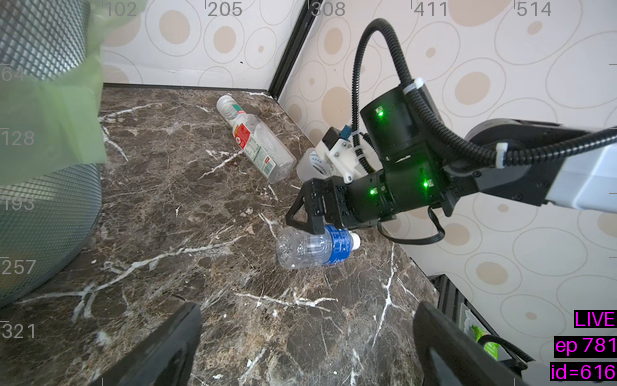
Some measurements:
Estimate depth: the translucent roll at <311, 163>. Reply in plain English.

That's 0.518 meters.

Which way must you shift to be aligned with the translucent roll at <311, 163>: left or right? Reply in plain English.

Should be right.

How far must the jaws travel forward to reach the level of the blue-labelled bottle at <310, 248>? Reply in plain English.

0.187 meters forward.

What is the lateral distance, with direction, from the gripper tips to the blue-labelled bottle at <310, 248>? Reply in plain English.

About 0.010 meters right.

